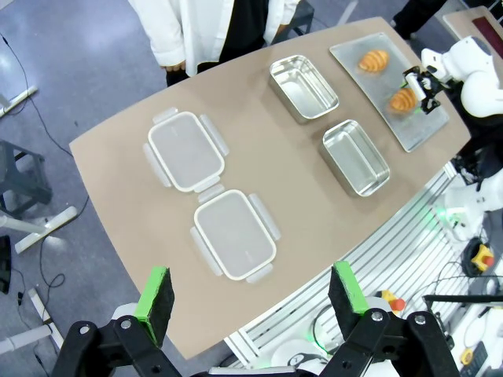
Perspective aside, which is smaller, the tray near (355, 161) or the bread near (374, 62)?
The bread
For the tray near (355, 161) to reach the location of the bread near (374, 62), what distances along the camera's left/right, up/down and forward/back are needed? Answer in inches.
Right 4.6 inches; up 13.1 inches; forward 2.5 inches
